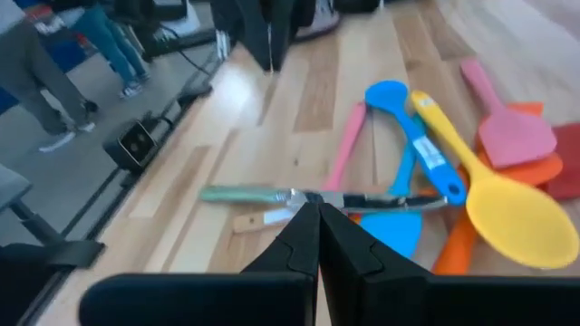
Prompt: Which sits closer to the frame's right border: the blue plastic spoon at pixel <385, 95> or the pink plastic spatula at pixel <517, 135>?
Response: the pink plastic spatula

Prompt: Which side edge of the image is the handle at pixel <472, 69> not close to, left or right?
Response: left

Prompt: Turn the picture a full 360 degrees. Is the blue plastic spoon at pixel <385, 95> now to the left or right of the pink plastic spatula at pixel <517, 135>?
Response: left

